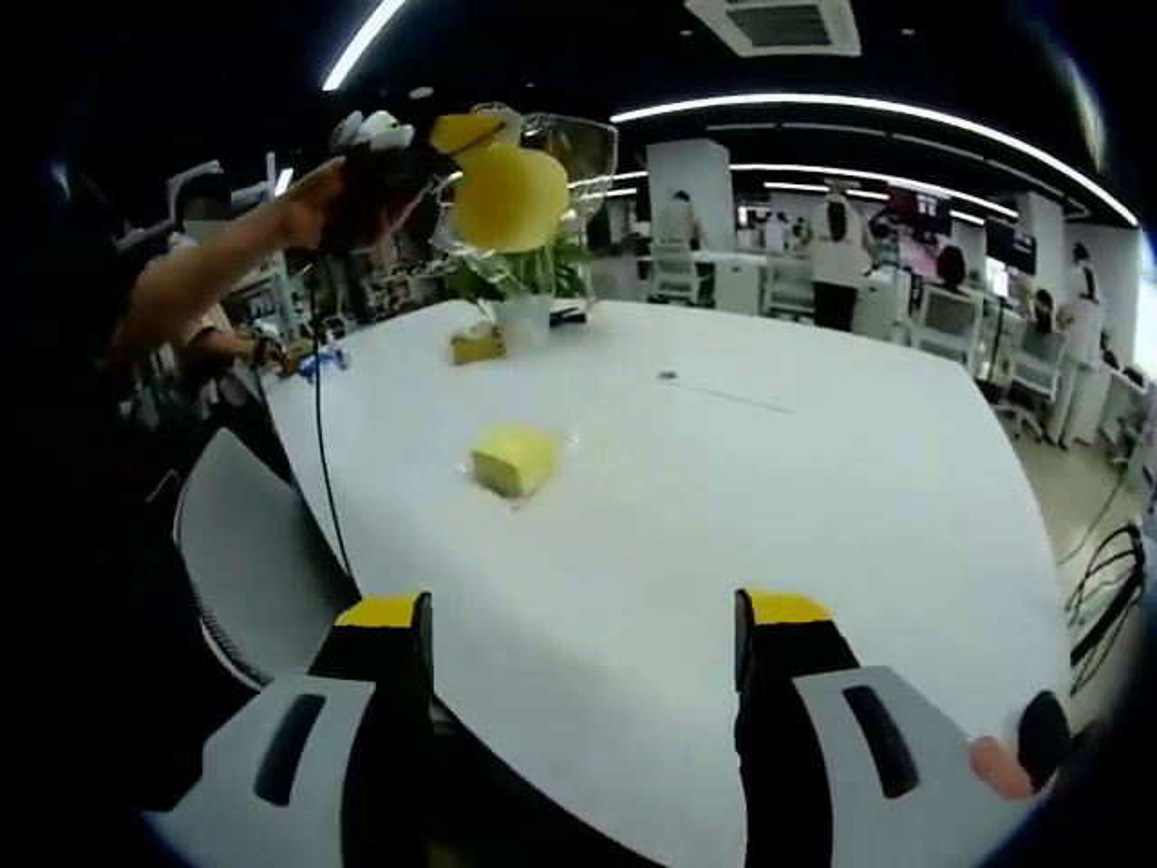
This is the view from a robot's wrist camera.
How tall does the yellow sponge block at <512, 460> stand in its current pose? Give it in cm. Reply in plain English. It stands 4.2 cm high.
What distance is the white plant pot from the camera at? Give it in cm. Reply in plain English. Its depth is about 90.7 cm.
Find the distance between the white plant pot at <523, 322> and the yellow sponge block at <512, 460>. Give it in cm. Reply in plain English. They're about 57.6 cm apart.
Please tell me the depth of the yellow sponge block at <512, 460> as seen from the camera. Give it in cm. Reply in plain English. About 41.6 cm from the camera.
